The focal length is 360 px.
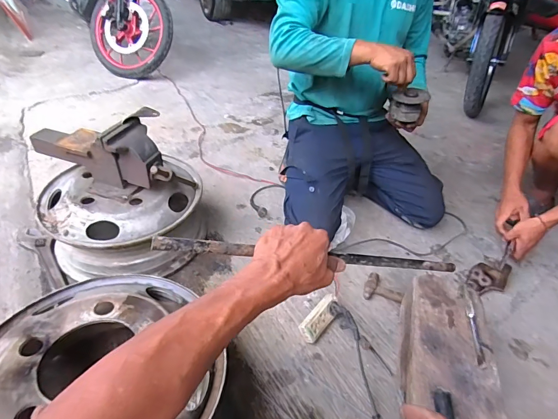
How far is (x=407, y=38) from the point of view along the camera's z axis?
45.21 inches

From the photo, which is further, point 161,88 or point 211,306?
point 161,88

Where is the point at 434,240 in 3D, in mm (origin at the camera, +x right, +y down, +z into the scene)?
(521, 104, 1204)

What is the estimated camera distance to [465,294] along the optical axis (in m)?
0.81

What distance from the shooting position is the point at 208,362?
32.1 centimetres

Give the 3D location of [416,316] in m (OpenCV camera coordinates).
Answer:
(0.298, 0.232, 0.774)

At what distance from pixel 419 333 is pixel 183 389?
575 millimetres

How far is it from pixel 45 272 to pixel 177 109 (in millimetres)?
1248

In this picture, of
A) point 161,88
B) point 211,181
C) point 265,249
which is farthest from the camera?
point 161,88

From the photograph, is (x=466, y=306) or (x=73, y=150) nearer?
(x=466, y=306)

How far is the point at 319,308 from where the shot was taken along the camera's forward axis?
903mm

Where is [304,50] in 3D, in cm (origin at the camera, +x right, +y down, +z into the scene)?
(6.4, -40.7, 91.7)

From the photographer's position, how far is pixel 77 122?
71.43 inches

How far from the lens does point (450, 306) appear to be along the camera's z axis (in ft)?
2.60

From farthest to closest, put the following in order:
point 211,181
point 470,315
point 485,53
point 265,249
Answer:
1. point 485,53
2. point 211,181
3. point 470,315
4. point 265,249

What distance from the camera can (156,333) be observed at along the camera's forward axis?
11.98 inches

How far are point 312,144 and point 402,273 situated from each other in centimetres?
47.4

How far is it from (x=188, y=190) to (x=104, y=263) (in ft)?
0.98

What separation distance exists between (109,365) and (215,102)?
2.05m

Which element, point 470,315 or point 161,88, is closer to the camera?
point 470,315

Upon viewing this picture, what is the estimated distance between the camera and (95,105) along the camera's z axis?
1998 mm

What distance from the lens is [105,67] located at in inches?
98.33

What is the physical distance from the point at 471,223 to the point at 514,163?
0.818 ft
